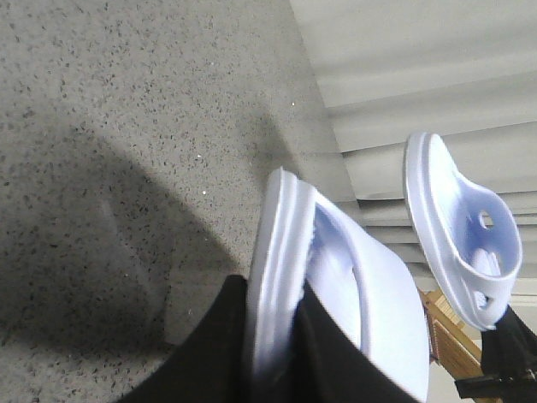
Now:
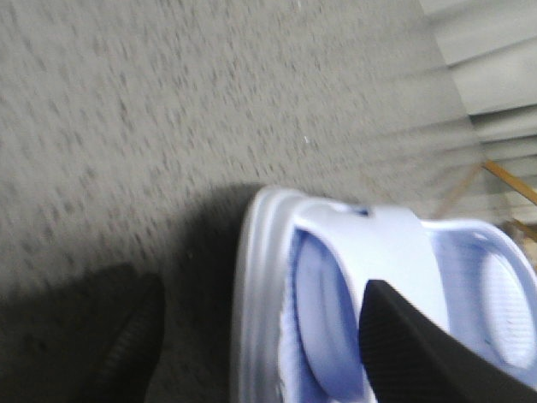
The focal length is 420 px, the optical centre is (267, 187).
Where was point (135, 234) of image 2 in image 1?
[52, 164]
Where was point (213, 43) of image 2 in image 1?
[138, 65]
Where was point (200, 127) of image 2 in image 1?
[115, 115]
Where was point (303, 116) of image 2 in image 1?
[199, 139]
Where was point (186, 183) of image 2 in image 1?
[96, 147]
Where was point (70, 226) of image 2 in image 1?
[11, 139]
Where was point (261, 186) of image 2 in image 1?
[153, 173]
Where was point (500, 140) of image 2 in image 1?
[383, 227]
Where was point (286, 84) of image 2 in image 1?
[190, 112]
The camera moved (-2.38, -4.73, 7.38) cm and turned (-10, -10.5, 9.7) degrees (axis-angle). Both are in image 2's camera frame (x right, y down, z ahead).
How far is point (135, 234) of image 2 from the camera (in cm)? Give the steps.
Match in image 1: (52, 164)
Lens distortion: small
Corrected for the turn = (52, 164) rotated by (10, 10.5, -9.7) degrees = (132, 122)
Disparity in y = 122 - 234 = -112 px
Pixels from centre = 122 - 187 = -65 px
Depth = (focal length * move down - pixels from centre * move ahead) / disparity = (420 * (-4.73) - (-65) * 7.38) / (-112) = (-1986.6 - (-479.7)) / (-112) = -1506.9 / (-112) = 13.5 cm
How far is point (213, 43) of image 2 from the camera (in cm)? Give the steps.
Match in image 1: (138, 65)
Lens distortion: small
Corrected for the turn = (138, 65) rotated by (10, 10.5, -9.7) degrees = (188, 6)
Disparity in y = 6 - 43 = -37 px
Pixels from centre = 6 - 187 = -181 px
Depth = (focal length * move down - pixels from centre * move ahead) / disparity = (420 * (-4.73) - (-181) * 7.38) / (-37) = (-1986.6 - (-1335.78)) / (-37) = -650.82 / (-37) = 17.6 cm
